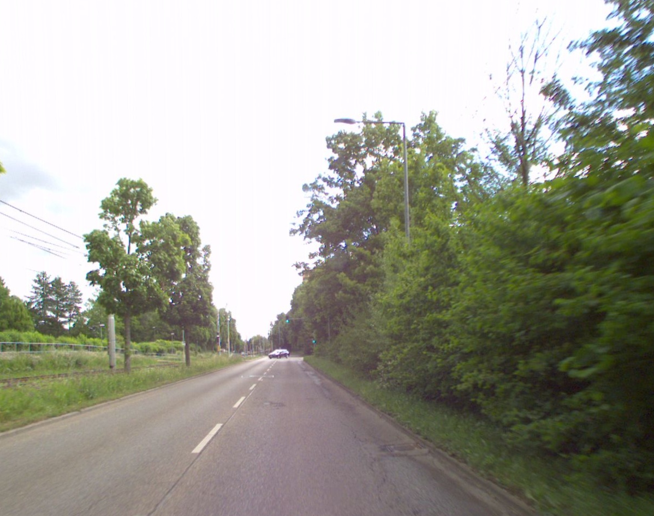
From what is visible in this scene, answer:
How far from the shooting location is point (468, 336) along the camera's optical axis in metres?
7.76

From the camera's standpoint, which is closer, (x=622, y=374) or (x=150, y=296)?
(x=622, y=374)

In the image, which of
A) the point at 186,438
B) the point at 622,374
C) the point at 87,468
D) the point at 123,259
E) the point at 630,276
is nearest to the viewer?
the point at 622,374

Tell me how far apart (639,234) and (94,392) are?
13.8 m

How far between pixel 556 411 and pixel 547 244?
1.75 meters

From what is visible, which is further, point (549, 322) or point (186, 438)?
point (186, 438)

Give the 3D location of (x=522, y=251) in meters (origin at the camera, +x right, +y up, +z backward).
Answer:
(1.88, 0.02, -5.47)

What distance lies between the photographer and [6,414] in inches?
371

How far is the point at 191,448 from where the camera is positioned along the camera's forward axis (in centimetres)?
773

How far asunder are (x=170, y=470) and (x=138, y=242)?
54.0 feet

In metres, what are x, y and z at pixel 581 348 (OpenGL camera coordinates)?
(1.91, -0.71, -4.17)

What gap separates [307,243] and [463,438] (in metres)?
23.5

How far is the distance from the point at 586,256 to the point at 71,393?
41.6 feet

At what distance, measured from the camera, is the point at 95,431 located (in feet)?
30.4

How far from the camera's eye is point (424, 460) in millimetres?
6855

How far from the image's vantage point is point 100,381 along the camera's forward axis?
1552 centimetres

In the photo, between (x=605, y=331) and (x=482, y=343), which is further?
(x=482, y=343)

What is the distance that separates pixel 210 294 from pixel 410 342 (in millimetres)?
23975

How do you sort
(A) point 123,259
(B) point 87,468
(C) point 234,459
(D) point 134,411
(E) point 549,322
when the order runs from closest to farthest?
(E) point 549,322 → (B) point 87,468 → (C) point 234,459 → (D) point 134,411 → (A) point 123,259

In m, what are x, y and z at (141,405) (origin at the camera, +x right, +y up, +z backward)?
(-5.20, -4.04, -13.90)

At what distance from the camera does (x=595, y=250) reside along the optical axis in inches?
155

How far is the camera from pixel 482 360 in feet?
24.1

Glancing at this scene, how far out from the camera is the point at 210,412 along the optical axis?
40.0 feet
